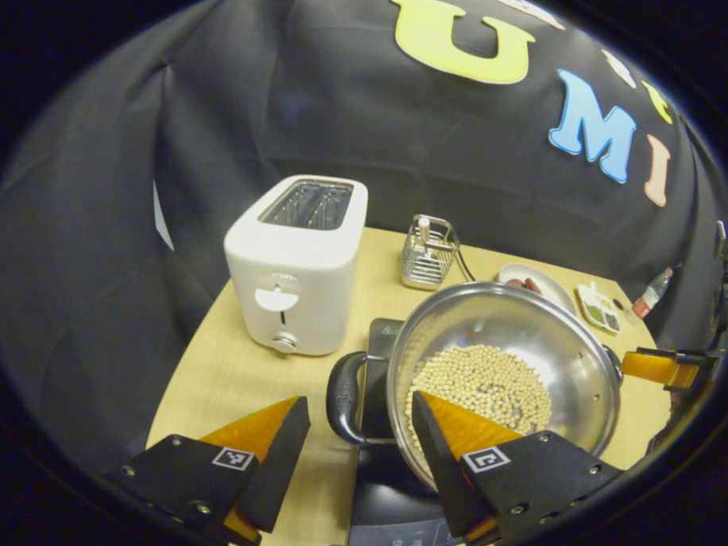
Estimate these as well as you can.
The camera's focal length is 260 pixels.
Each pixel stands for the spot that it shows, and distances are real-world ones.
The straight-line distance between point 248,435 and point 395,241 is 0.515 metres.
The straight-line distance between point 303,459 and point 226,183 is 0.610 metres.
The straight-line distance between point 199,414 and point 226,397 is 0.046 metres.
